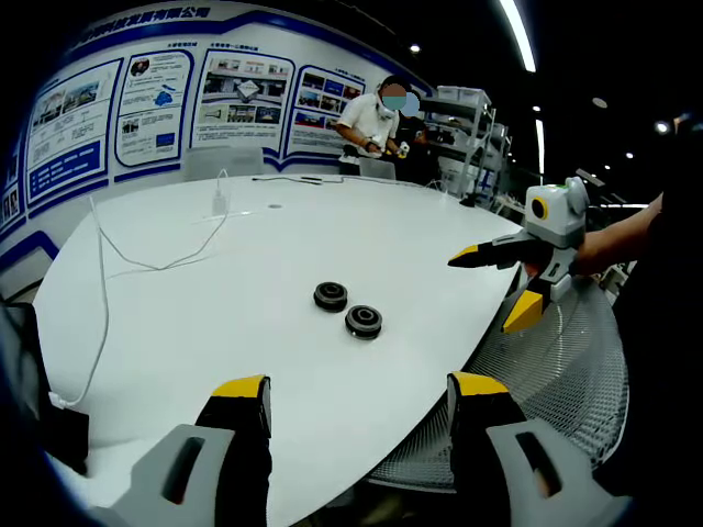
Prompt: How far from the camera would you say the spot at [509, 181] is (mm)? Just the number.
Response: 4612

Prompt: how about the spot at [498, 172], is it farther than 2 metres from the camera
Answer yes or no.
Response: yes

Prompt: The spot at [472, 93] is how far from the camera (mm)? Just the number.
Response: 1799

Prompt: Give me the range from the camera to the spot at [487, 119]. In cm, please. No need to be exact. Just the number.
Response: 208

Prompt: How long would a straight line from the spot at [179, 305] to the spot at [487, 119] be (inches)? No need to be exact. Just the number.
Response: 126

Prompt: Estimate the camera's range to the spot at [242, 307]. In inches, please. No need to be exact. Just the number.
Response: 10

